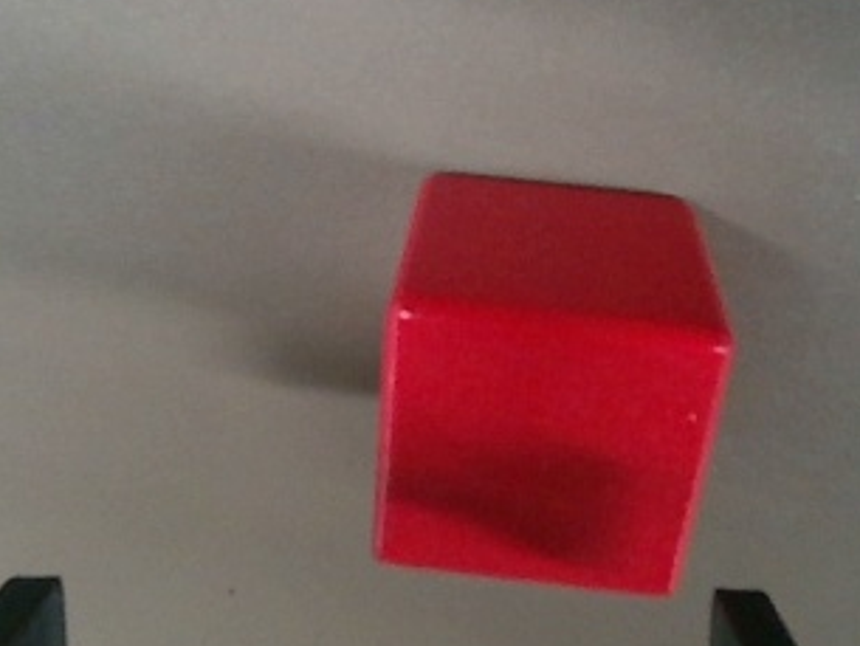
- required jaw opening for the red cube (cm): 5
